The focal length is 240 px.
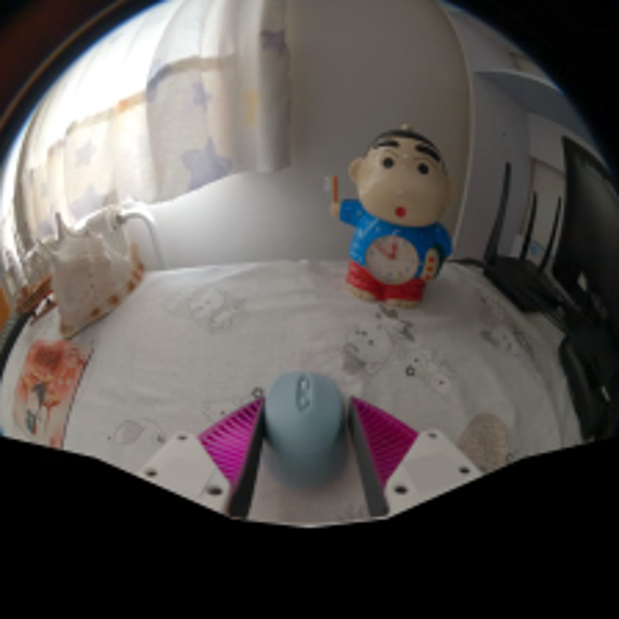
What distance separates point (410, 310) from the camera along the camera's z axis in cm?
29.4

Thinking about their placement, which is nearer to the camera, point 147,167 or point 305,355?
point 305,355

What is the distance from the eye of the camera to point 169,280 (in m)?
0.349

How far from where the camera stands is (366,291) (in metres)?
0.312

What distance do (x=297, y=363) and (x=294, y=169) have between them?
1.469 ft

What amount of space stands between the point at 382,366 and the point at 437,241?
15.4 cm

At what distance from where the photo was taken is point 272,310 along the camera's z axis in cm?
29.2

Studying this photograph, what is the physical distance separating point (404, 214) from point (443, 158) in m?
0.432

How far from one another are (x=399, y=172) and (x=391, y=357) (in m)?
0.187

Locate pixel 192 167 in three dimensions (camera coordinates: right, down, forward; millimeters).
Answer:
(-227, -273, 366)

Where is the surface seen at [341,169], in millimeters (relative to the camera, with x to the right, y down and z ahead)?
(72, -317, 485)

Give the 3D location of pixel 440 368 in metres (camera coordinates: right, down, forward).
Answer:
(0.138, 0.064, 0.224)

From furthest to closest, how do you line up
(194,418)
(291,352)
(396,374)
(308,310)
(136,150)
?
(136,150) > (308,310) > (291,352) > (396,374) > (194,418)

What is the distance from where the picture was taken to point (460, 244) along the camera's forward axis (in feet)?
1.871

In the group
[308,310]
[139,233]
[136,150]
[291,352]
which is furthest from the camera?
[139,233]

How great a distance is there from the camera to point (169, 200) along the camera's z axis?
0.379 meters

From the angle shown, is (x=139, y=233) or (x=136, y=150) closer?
(x=136, y=150)

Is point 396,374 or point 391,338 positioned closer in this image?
point 396,374

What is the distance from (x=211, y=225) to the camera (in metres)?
0.565

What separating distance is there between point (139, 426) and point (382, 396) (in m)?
0.233

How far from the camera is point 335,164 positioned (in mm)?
478

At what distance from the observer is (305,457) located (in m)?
0.116

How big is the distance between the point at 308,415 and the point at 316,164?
1.715 ft
